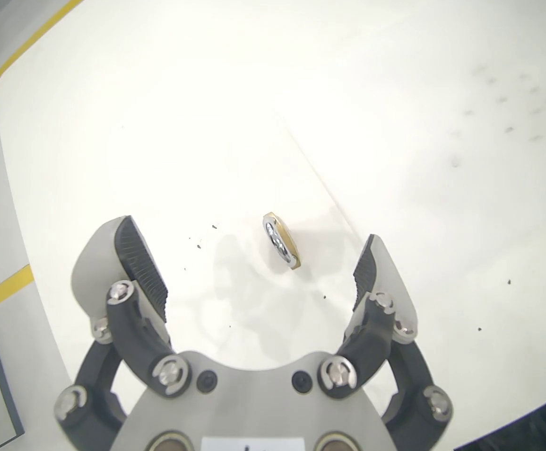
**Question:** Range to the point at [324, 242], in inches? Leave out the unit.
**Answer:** 7.6

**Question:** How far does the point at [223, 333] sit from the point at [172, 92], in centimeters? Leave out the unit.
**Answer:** 23.6

